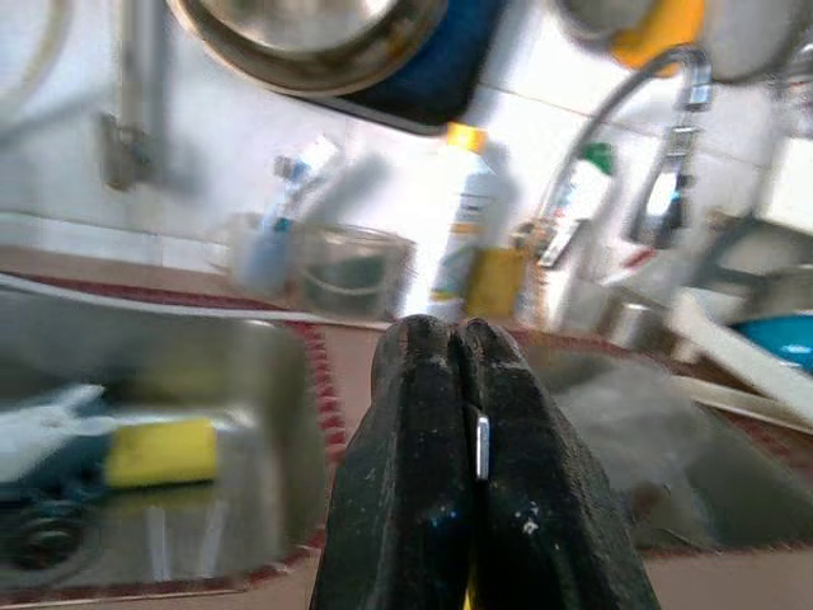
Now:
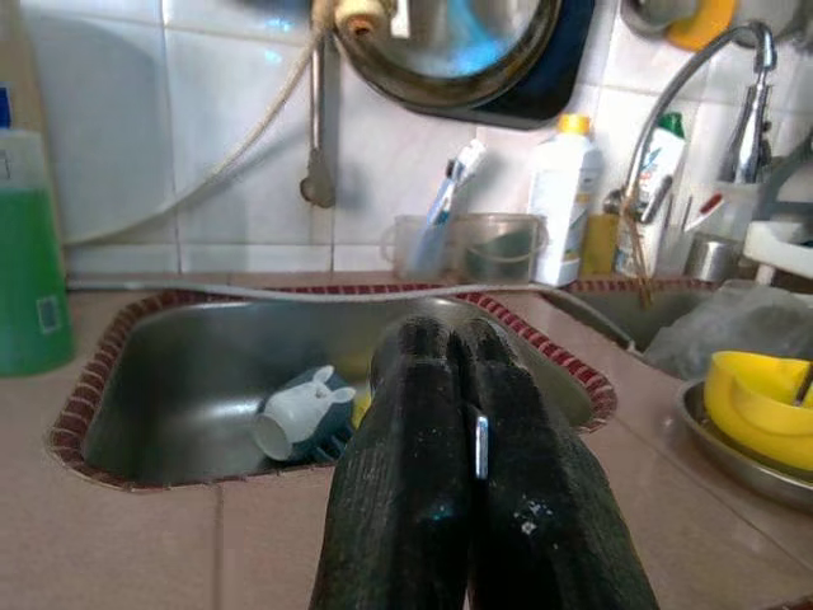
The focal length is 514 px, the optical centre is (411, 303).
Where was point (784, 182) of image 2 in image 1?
[730, 246]
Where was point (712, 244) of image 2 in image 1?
[632, 306]
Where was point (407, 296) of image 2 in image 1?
[221, 314]
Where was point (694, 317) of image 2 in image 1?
[591, 389]
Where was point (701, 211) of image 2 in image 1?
[625, 265]
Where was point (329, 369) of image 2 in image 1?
[91, 390]
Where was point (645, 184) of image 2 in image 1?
[557, 223]
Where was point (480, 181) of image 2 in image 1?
[352, 186]
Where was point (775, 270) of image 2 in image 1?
[694, 348]
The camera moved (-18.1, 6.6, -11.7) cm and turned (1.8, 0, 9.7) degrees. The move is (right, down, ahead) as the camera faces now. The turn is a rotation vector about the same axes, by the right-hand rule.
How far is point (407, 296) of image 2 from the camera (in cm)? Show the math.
Match in image 1: (221, 314)
Lens distortion: small
Corrected for the turn = (221, 314) rotated by (-1.8, 0, -9.7) degrees = (227, 362)
Shift in x = 227 − 407 = -180 px
Pixels from centre = 227 − 411 = -184 px
Depth = (focal length × move right − pixels from centre × move ahead) / shift = (514 × (-18.1) − (-184) × (-11.7)) / (-180) = (-9303.4 − 2152.8) / (-180) = -11456.2 / (-180) = 63.6 cm
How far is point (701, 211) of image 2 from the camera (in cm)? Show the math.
Match in image 1: (625, 265)
Lens distortion: small
Corrected for the turn = (625, 265) rotated by (-1.8, 0, -9.7) degrees = (616, 246)
Shift in x = 616 − 701 = -85 px
Pixels from centre = 616 − 411 = 205 px
Depth = (focal length × move right − pixels from centre × move ahead) / shift = (514 × (-18.1) − 205 × (-11.7)) / (-85) = (-9303.4 − (-2398.5)) / (-85) = -6904.9 / (-85) = 81.2 cm
